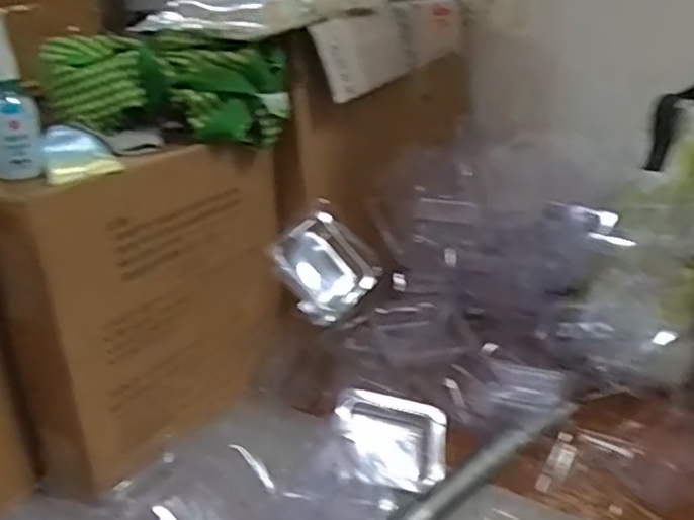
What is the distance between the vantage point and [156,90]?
643 millimetres

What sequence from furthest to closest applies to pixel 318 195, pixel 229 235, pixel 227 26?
pixel 318 195, pixel 229 235, pixel 227 26

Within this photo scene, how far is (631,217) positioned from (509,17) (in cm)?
32.8

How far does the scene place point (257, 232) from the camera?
71.4 cm

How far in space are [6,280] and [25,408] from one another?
4.46 inches

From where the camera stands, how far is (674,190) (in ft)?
2.33

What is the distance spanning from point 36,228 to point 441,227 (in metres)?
0.39

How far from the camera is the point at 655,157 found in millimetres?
739

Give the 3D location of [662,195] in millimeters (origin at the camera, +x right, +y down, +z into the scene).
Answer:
(323, -66, 714)

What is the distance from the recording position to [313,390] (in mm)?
708

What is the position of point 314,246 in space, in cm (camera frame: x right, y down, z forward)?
(-3.3, -1.4, 70.6)

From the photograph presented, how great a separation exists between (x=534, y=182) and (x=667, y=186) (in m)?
0.17

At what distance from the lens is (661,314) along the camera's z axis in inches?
26.70

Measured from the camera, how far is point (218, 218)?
0.66 metres

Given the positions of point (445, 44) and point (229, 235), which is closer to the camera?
point (229, 235)

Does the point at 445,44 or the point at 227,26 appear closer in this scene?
the point at 227,26

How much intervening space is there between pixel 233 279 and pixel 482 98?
450mm

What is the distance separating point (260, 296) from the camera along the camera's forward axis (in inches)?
28.98

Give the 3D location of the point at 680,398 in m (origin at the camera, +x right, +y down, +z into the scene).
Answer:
(0.331, 0.137, 0.691)

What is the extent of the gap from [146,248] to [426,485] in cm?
31.0

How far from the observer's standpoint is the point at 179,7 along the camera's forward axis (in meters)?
0.65

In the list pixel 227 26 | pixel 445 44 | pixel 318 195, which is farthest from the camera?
pixel 445 44

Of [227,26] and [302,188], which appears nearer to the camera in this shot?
[227,26]
